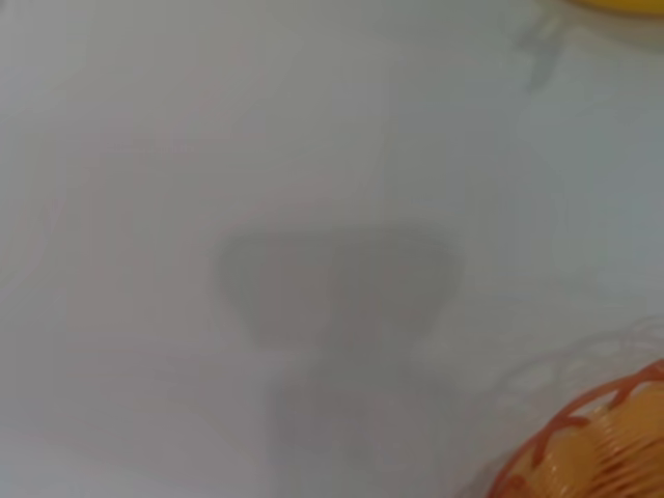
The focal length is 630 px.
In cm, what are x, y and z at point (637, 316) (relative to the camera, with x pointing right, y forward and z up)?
(12.9, 26.4, -2.7)

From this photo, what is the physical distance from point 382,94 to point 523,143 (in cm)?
7.8

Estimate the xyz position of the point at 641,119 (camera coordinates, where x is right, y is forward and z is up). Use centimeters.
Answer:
(15.2, 30.6, 6.3)

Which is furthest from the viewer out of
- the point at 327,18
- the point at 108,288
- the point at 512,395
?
the point at 327,18

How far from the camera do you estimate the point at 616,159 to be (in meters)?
0.298

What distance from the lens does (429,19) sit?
35.5cm

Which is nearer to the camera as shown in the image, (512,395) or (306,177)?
(512,395)

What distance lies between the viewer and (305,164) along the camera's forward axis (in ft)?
1.059

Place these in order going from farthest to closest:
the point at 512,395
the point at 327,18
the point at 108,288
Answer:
the point at 327,18 → the point at 108,288 → the point at 512,395

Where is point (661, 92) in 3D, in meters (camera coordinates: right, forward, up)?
(0.164, 0.312, 0.078)

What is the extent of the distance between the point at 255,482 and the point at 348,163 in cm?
15.7

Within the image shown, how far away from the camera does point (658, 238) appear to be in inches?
10.95

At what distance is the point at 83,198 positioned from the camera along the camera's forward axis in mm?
332

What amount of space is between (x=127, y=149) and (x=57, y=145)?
4.1cm

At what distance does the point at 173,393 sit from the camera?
0.277 meters

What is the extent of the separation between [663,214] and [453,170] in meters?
0.094

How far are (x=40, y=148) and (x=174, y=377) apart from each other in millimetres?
161

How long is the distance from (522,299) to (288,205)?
11.8 centimetres

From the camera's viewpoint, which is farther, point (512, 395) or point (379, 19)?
point (379, 19)

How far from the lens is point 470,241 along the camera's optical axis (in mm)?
290

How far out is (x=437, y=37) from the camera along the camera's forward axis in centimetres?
34.8

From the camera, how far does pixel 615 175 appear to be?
295 millimetres

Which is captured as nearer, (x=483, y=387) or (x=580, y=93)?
(x=483, y=387)
